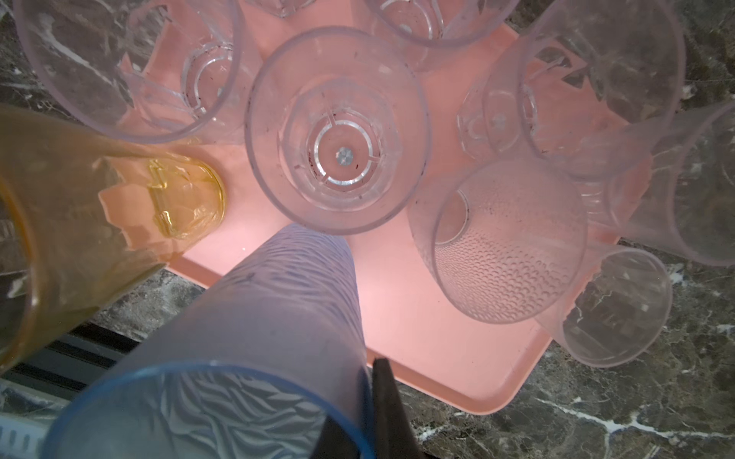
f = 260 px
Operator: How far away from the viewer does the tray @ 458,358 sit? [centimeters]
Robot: 24.4 cm
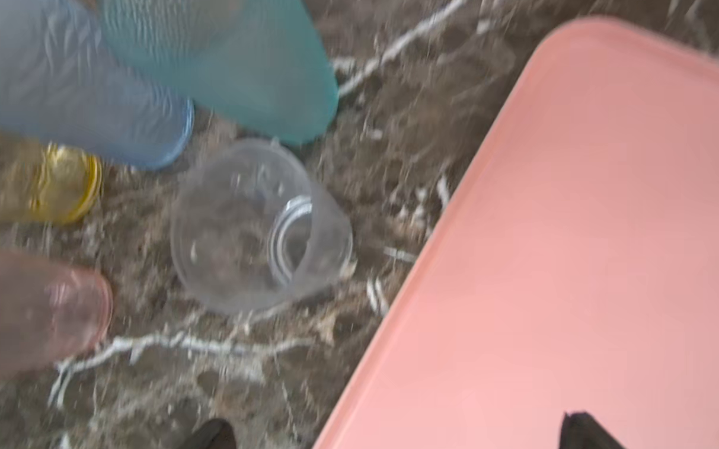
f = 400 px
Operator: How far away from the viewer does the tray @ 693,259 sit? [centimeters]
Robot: 19.0 cm
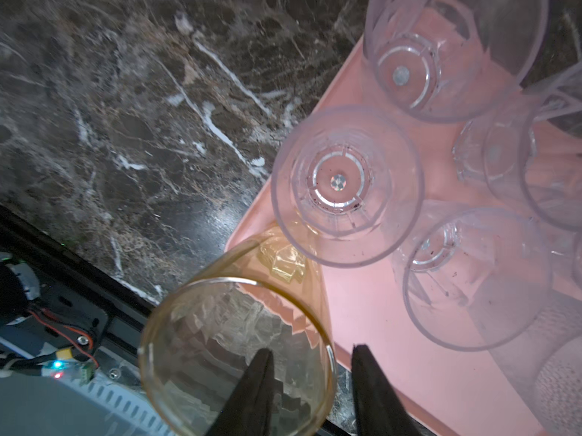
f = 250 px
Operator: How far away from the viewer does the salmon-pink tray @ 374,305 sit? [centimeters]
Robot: 24.0 cm
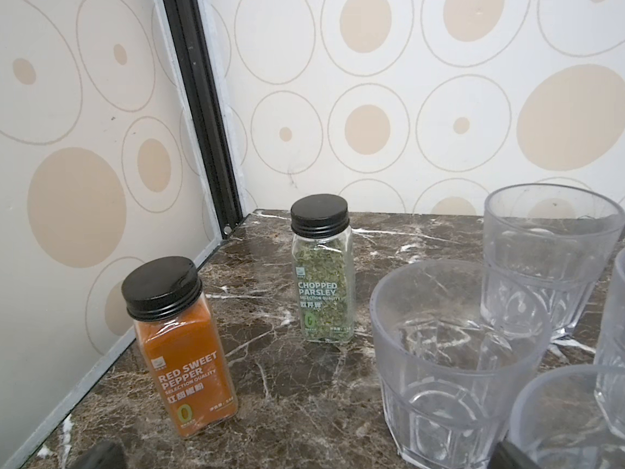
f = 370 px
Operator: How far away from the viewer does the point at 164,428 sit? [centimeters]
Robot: 24.4 cm
